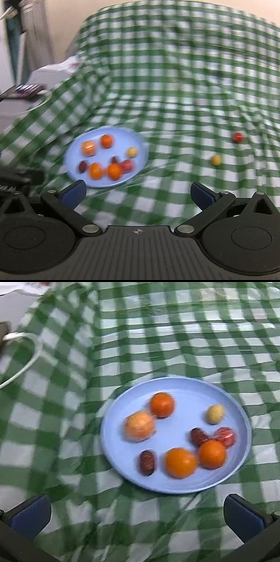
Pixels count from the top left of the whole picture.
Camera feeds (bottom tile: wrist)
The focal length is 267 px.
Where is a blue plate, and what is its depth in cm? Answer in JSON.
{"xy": [239, 410], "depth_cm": 36.4}
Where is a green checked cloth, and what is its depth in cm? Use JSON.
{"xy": [218, 299], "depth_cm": 57.5}
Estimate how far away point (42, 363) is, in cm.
34.5
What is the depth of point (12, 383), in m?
0.29
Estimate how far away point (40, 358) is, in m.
0.35
